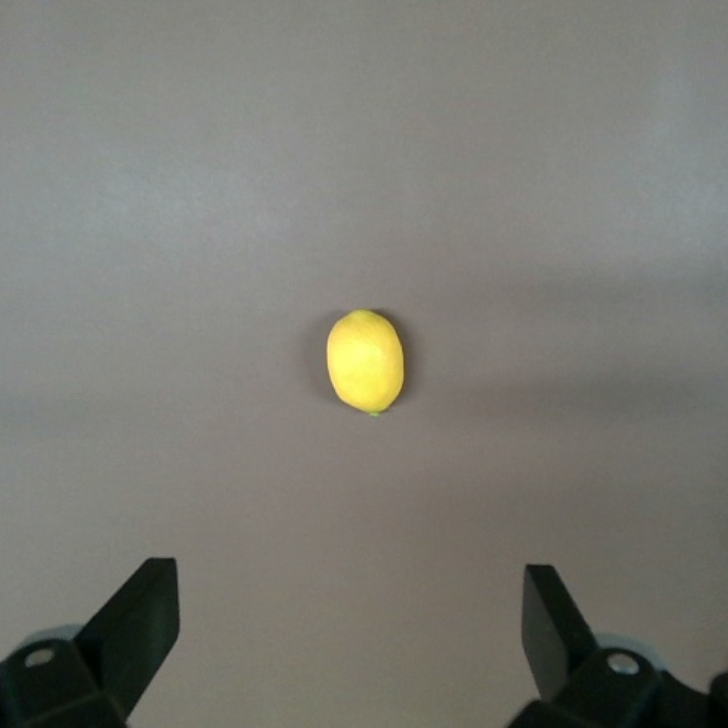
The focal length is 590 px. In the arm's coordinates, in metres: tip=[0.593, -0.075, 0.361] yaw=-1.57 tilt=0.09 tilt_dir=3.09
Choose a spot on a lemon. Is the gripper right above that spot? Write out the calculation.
Lemon: pixel (364, 352)
Where the gripper would land: (376, 381)
Offset right in the picture ≈ -0.009 m
Offset up in the picture ≈ 0.023 m
Picture right, in the arm's axes = (cos(yaw), sin(yaw)) = (cos(-1.57), sin(-1.57)) = (0.001, -1.000)
Picture up, in the arm's axes = (-sin(yaw), cos(yaw)) = (1.000, 0.001)
Move = offset right * picture right + offset up * picture up = -0.009 * (0.001, -1.000) + 0.023 * (1.000, 0.001) = (0.023, 0.009) m
Goal = tip + move = (0.593, -0.075) + (0.023, 0.009) = (0.616, -0.066) m
Length of the move = sqrt(0.023^2 + 0.009^2) = 0.025 m
Lined up (within 0.02 m)? 0.025 >= 0.02, so no
